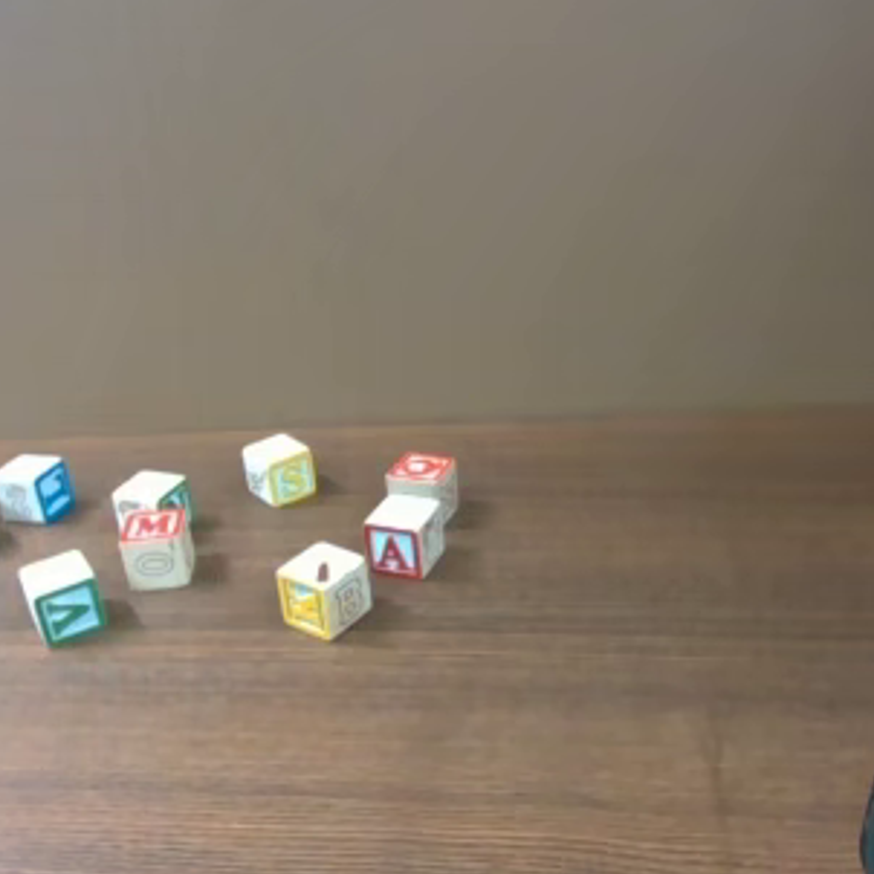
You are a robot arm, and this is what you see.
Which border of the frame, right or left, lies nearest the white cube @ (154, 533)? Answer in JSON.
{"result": "left"}
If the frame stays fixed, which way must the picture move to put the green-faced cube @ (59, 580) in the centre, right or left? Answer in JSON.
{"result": "right"}
